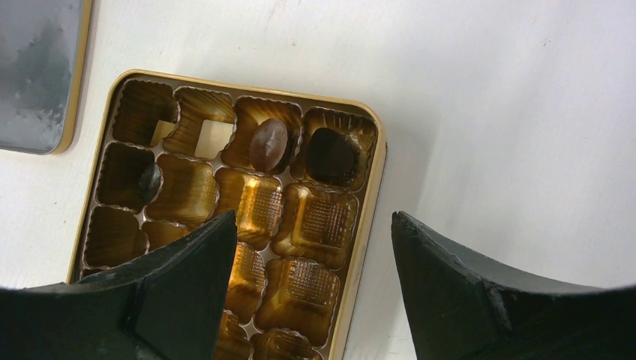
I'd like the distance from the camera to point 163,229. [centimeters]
20.6 centimeters, roughly.
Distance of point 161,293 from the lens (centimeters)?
7.6 centimeters or so.
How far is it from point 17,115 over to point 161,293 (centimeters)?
That's roughly 34.7 centimeters.
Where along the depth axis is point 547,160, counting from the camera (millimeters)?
Roughly 195 millimeters.
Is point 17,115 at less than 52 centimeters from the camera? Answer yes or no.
yes
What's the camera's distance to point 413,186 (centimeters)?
That's 21.4 centimeters.
